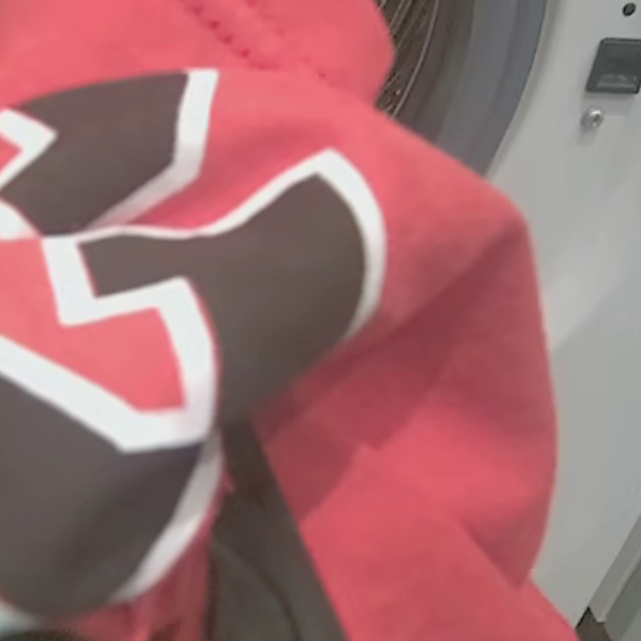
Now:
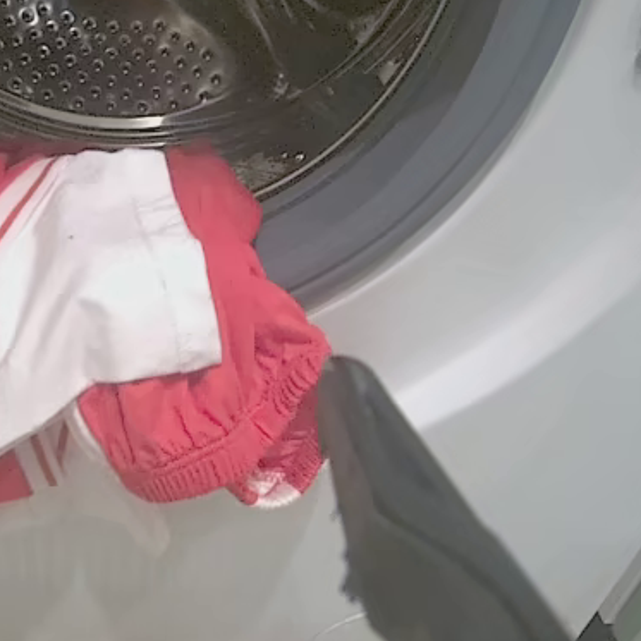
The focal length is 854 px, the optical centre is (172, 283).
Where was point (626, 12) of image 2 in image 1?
[569, 81]
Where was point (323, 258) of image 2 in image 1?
hidden
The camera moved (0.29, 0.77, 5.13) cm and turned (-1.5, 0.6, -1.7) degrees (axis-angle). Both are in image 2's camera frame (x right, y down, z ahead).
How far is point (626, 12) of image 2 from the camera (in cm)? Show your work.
Same point in image 1: (569, 81)
Lens distortion: too large to triangulate
Depth by eye ≈ 29.3 cm
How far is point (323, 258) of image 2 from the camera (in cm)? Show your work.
Same point in image 1: hidden, so can't triangulate
Depth by eye ≈ 35.6 cm
